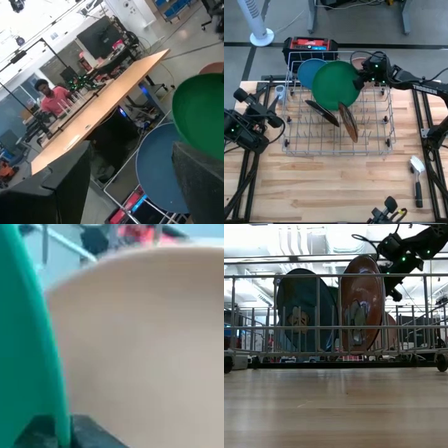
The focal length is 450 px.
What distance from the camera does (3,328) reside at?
11.0 centimetres

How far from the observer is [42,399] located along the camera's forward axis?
0.11 meters

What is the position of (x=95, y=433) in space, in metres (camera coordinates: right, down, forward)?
(-0.004, 0.020, 0.092)

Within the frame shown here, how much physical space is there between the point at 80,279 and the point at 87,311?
0.01 metres

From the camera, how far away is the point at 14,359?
0.11 m

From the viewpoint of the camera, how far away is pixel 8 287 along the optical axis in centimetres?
10.6

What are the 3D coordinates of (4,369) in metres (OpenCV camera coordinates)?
(-0.028, 0.008, 0.113)

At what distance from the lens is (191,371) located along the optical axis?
0.518ft

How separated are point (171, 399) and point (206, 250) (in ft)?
0.17

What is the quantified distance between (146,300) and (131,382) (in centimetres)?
3.0

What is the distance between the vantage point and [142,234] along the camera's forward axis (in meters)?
1.21

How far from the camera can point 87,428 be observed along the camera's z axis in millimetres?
95

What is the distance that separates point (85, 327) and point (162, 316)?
28 millimetres

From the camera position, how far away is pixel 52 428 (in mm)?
94

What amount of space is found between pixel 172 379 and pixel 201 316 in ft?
0.08

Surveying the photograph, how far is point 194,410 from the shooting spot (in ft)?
0.52

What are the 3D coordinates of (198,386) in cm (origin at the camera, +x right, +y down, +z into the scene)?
(2.8, 1.7, 15.8)
